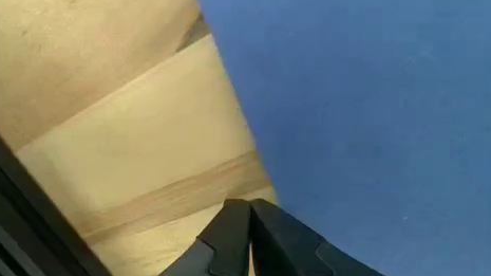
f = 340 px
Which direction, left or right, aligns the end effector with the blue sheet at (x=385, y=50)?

Right.

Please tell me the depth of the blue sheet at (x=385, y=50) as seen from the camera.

79 millimetres.

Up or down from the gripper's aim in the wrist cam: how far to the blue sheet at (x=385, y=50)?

Up: 50 millimetres.

